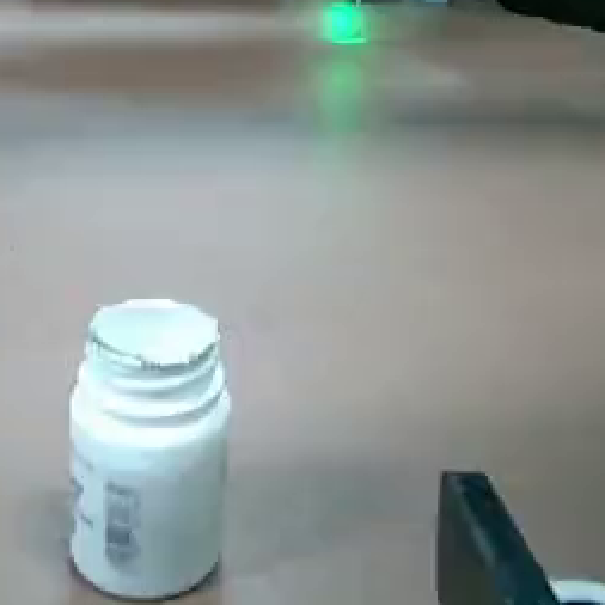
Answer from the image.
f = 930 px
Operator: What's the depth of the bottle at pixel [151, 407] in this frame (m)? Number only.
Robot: 0.179
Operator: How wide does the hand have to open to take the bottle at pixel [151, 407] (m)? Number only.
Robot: 0.031
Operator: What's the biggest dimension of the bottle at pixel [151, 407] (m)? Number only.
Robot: 0.061
